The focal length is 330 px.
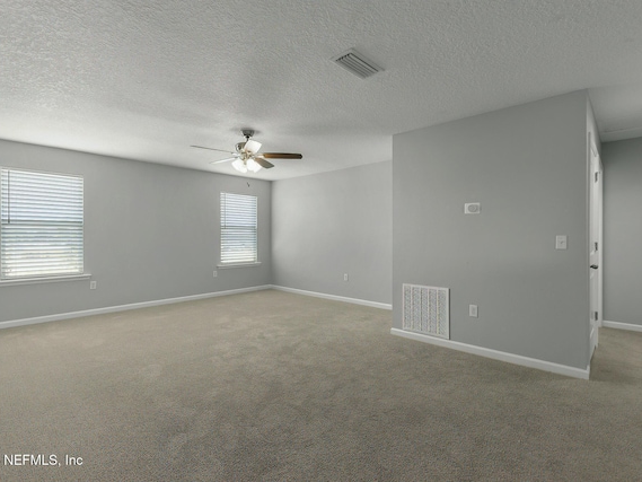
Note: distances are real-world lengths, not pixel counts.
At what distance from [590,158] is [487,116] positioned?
1.00 meters

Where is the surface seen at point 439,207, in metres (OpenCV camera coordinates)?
(1.36, -0.39, 3.78)

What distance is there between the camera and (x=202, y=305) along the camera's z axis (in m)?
5.83

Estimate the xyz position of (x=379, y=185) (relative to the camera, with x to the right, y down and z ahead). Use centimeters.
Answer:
(103, -97, 576)

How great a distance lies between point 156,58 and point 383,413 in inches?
117

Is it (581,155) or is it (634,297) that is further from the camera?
(634,297)

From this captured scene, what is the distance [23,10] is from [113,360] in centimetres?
290

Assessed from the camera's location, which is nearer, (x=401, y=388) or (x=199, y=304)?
(x=401, y=388)

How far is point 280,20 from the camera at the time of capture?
1934 millimetres

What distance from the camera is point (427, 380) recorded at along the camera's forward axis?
2.83 m

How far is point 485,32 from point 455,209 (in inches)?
75.8

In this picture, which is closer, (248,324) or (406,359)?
(406,359)

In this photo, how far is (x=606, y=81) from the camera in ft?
8.87

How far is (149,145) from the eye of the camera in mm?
4573

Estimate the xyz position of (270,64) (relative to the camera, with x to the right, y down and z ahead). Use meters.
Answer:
(-0.38, -1.31, 2.43)

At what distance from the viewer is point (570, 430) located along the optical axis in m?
2.10

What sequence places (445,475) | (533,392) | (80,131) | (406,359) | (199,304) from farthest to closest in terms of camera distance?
(199,304) > (80,131) > (406,359) > (533,392) > (445,475)

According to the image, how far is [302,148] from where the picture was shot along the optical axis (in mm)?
4827

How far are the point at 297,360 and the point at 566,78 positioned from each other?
3407 mm

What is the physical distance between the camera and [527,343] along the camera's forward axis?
10.3 ft

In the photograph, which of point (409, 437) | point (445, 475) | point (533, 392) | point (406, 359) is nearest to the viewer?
point (445, 475)

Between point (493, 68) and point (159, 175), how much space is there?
537 cm

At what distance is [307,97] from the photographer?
3036 mm
